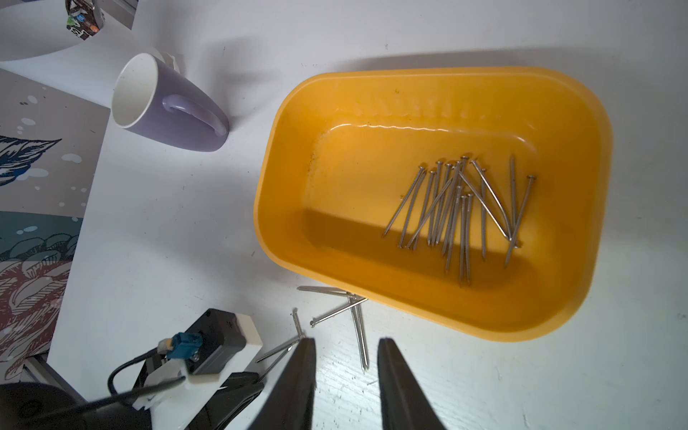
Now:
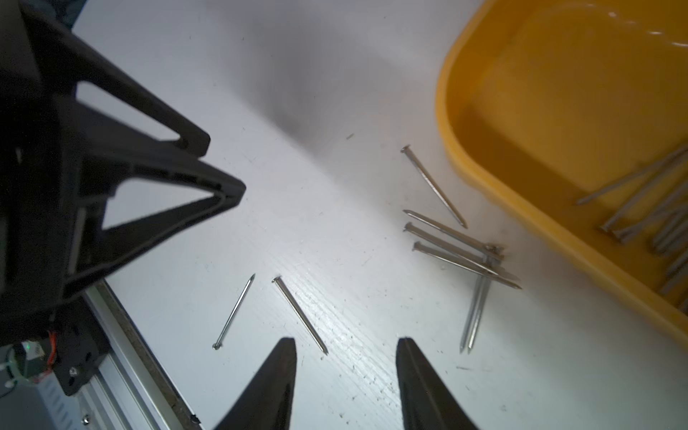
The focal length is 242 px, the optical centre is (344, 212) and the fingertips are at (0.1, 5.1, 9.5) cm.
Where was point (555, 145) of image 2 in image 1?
[358, 207]
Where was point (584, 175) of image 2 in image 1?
[380, 217]
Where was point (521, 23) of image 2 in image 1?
[313, 147]
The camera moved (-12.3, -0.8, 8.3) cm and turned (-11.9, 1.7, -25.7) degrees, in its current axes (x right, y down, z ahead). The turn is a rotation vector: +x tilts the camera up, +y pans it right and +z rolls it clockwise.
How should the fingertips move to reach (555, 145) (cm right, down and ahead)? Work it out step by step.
Match in image 1: (358, 207)
Lens distortion: small
Corrected for the turn = (358, 207) rotated by (11.9, -1.7, 25.7) degrees = (363, 163)
Disparity in x = 363 - 555 = -192 px
Pixels from centre = 363 - 344 = 19 px
Depth = (focal length × move right - pixels from centre × move ahead) / disparity = (242 × (-12.3) - 19 × 8.3) / (-192) = (-2976.6 - 157.7) / (-192) = -3134.3 / (-192) = 16.3 cm
Right of the camera ≈ 14.2 cm
Down from the camera ≈ -4.2 cm
From the fingertips = (right, down, depth) - fingertips = (14.2, -4.2, 16.3) - (0.1, 5.1, 9.5) = (14.1, -9.3, 6.8) cm
If I closed now, would that point be between the fingertips? no
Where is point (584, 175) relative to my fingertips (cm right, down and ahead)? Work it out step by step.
Match in image 1: (380, 217)
Lens distortion: small
Corrected for the turn = (380, 217) rotated by (11.9, -1.7, 25.7) degrees = (379, 182)
Disparity in x = 379 - 584 = -205 px
Pixels from centre = 379 - 344 = 35 px
Depth = (focal length × move right - pixels from centre × move ahead) / disparity = (242 × (-12.3) - 35 × 8.3) / (-205) = (-2976.6 - 290.5) / (-205) = -3267.1 / (-205) = 15.9 cm
Right of the camera = (x - centre x) × depth / focal length = (584 - 344) × 15.9 / 242 = 15.8 cm
Down from the camera = (y - centre y) × depth / focal length = (175 - 212) × 15.9 / 242 = -2.4 cm
From the fingertips = (right, down, depth) - fingertips = (15.8, -2.4, 15.9) - (0.1, 5.1, 9.5) = (15.7, -7.5, 6.4) cm
If I closed now, would that point be between the fingertips? no
